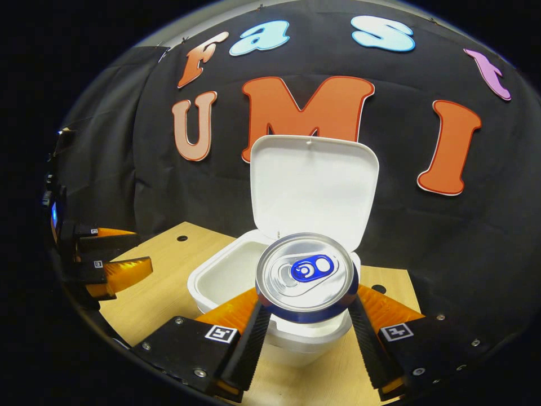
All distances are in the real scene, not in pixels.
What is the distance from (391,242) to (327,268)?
0.513 m

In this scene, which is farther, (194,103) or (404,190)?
(194,103)

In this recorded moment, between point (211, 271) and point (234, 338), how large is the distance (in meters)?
0.175

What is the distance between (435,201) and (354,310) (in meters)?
0.467

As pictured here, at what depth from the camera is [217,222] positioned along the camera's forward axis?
775mm

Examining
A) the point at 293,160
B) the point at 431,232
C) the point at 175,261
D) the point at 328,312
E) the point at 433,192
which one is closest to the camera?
the point at 328,312

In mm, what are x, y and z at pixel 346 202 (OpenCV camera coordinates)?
(100, -1, 225)

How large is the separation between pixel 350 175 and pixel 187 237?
0.781 metres

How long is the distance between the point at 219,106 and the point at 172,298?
0.677m

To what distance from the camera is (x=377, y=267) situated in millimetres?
552

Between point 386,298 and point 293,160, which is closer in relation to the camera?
point 386,298

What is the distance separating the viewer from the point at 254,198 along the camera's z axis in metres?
0.304

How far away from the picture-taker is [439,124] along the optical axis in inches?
9.46

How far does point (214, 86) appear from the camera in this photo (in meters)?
0.462

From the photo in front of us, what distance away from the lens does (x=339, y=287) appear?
90 mm

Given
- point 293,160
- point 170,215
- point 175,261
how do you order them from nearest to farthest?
1. point 293,160
2. point 175,261
3. point 170,215

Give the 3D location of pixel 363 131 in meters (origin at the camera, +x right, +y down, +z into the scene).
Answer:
(0.209, -0.194, 0.351)

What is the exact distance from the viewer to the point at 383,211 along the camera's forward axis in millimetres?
430

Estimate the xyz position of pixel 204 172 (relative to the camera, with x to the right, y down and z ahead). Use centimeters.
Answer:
(-25.7, -13.0, 65.6)

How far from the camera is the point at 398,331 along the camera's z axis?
4.7cm

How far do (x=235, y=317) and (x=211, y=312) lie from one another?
0.018 meters

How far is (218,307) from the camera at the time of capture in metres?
0.101

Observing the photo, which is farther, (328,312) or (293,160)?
(293,160)
